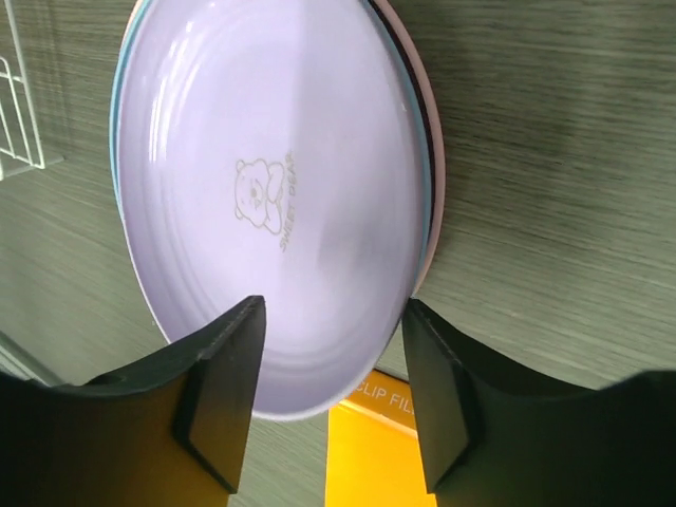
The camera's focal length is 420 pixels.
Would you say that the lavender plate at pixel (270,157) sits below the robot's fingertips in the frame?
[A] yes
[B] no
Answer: B
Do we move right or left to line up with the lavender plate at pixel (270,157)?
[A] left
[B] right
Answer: A
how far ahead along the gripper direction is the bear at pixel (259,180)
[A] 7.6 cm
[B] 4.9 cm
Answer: A
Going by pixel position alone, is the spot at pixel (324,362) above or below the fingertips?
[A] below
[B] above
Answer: A
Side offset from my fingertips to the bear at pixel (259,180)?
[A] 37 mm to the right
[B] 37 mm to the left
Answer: B
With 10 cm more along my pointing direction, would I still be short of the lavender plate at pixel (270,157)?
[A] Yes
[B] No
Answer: B
